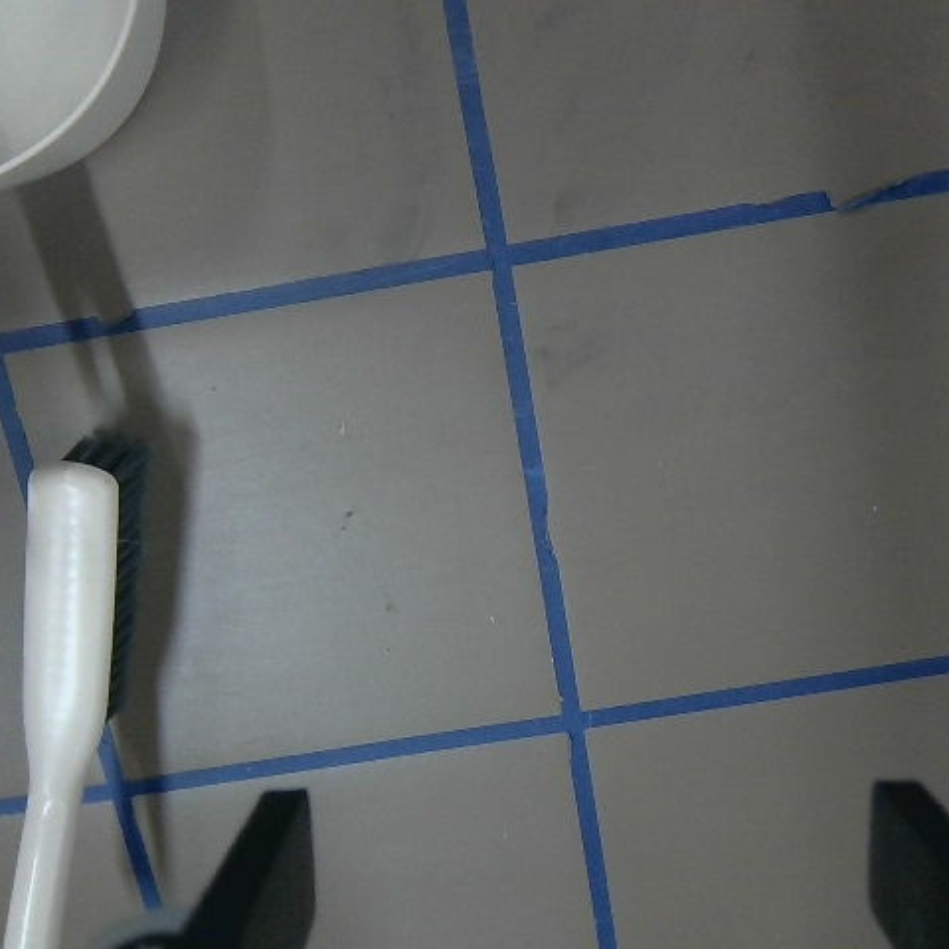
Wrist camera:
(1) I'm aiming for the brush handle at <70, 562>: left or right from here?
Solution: Pretty sure it's left.
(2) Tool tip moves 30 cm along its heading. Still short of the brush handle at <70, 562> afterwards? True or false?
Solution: false
